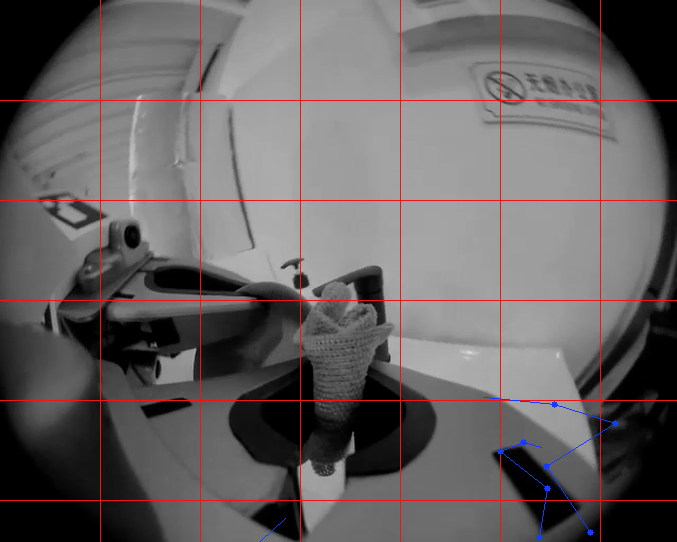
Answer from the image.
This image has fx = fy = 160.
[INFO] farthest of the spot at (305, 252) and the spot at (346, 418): spot at (305, 252)
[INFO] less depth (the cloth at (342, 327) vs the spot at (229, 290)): cloth at (342, 327)
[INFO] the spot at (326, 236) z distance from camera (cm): 36
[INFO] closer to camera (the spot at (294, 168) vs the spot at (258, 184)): spot at (294, 168)
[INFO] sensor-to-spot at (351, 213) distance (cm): 31
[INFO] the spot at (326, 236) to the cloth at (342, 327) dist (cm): 31
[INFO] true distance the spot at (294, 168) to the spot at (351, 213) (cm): 19
